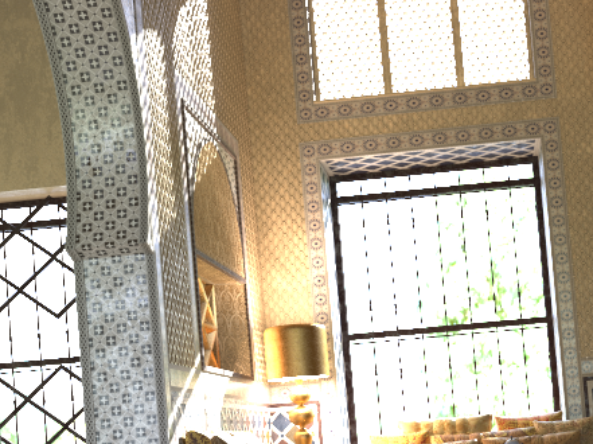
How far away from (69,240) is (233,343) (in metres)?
3.89

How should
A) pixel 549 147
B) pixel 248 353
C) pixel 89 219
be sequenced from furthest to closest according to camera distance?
pixel 549 147 → pixel 248 353 → pixel 89 219

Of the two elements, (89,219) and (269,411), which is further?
(269,411)

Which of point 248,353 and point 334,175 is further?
point 334,175

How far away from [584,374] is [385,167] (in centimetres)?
386

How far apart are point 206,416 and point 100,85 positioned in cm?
327

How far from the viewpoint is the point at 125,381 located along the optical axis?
10.1m

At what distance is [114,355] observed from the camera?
10.2 metres

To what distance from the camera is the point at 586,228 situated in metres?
14.7

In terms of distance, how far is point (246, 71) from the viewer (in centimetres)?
1573

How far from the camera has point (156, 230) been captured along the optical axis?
10.6 meters

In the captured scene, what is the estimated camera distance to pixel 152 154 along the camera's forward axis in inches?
423

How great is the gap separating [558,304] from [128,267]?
634cm

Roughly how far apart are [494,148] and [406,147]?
3.76ft

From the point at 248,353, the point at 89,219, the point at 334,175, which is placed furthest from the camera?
the point at 334,175

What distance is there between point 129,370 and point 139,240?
1.10 meters

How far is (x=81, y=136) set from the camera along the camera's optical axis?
34.5 ft

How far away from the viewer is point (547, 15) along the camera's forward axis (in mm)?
15220

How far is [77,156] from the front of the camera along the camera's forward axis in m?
10.5

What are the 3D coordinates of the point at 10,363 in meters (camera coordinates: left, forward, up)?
(3.80, 16.20, -1.91)

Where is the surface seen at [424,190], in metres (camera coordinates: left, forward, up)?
(-1.71, 16.06, 0.42)

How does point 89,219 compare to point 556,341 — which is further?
point 556,341

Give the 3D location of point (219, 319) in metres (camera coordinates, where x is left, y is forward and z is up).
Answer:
(0.87, 13.64, -1.11)
